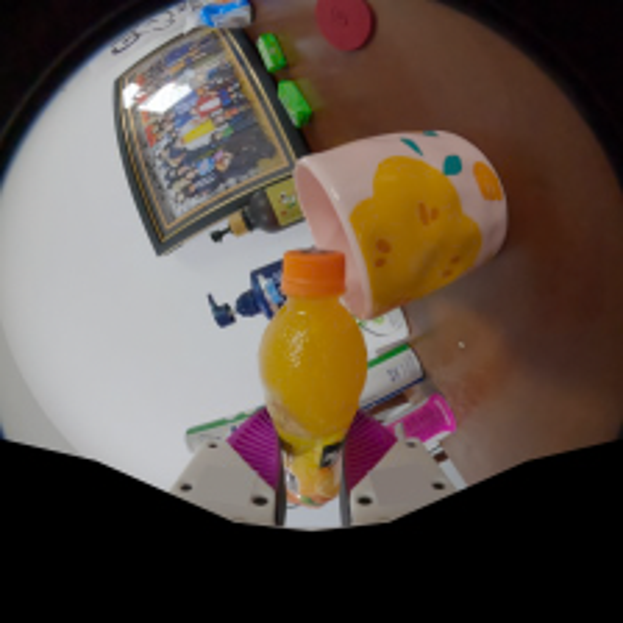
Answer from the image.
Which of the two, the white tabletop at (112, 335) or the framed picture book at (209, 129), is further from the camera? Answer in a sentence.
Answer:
I think the white tabletop.
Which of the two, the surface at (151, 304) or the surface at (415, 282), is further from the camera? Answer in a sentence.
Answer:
I think the surface at (151, 304).
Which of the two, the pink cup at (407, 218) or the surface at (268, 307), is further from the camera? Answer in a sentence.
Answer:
I think the surface at (268, 307).
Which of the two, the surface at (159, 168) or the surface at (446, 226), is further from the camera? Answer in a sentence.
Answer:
I think the surface at (159, 168).
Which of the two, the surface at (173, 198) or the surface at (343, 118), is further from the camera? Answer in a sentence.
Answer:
I think the surface at (173, 198).
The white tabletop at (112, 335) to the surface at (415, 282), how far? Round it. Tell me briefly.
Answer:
Straight line: 73 centimeters.
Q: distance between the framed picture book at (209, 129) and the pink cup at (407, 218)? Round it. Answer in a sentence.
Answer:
My estimate is 45 centimeters.
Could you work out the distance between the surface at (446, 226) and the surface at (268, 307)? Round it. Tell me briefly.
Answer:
26 centimeters or so.
